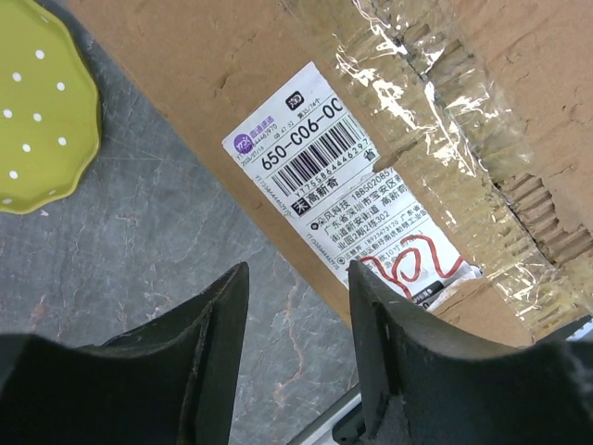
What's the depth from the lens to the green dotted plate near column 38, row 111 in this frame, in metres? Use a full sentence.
In camera coordinates, the green dotted plate near column 38, row 111 has a depth of 0.322 metres.
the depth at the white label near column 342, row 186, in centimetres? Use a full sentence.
The camera sees the white label near column 342, row 186 at a depth of 15.6 centimetres.
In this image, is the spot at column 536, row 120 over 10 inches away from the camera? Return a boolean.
False
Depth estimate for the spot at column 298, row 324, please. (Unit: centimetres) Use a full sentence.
The distance from the camera to the spot at column 298, row 324 is 39.2 centimetres.
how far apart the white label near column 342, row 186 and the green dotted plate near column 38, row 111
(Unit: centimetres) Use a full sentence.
The Euclidean distance from the white label near column 342, row 186 to the green dotted plate near column 38, row 111 measures 31.5 centimetres.
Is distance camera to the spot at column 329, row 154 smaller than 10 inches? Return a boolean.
True
